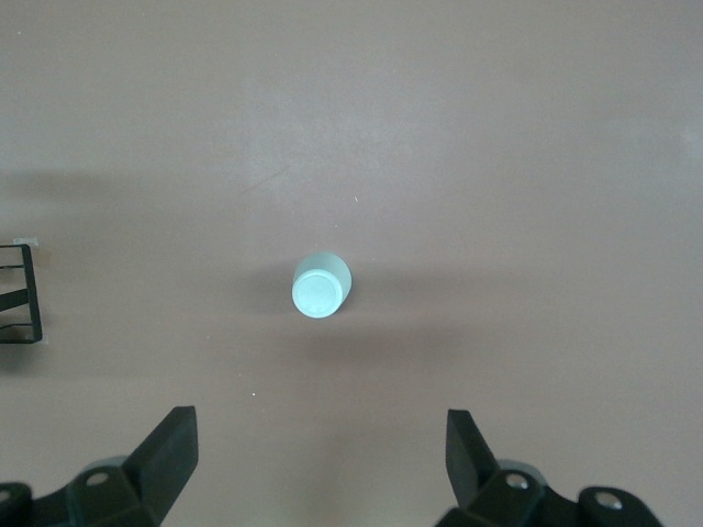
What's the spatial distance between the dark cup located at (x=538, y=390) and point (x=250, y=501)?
There isn't a dark cup in this view.

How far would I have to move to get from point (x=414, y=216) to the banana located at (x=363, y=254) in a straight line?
I can't spot any banana.

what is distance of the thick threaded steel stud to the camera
There isn't a thick threaded steel stud in this view.

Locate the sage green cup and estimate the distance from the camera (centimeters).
(x=321, y=286), 47.3 centimeters

